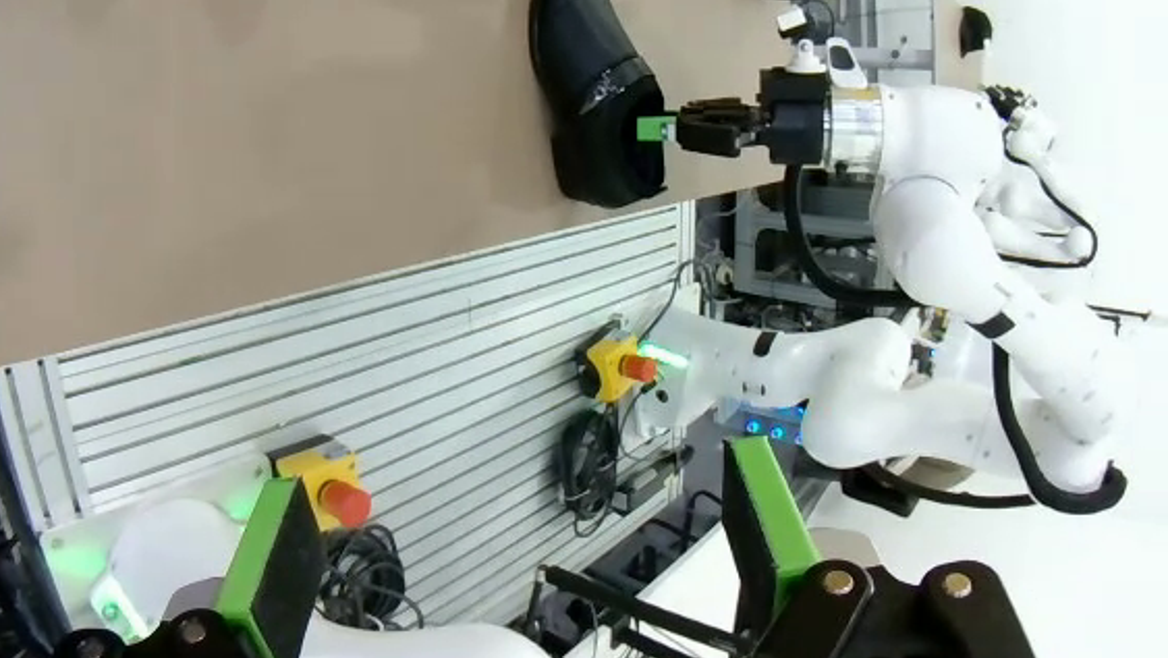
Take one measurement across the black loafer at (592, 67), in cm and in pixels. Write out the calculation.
Actual span ~ 9.9 cm
Opposite edges: (538, 79), (639, 57)
Span in pixels = sqrt((639 - 538)**2 + (79 - 57)**2) = 103 px
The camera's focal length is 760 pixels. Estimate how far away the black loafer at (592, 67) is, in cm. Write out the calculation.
Depth = focal length * actual span / span in pixels = 760 * 9.9 / 103 = 73.0 cm
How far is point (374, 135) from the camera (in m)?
0.580
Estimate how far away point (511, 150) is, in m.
0.698
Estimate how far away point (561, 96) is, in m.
0.702
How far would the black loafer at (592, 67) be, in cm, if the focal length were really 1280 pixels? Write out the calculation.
Depth = focal length * actual span / span in pixels = 1280 * 9.9 / 103 = 123.0 cm
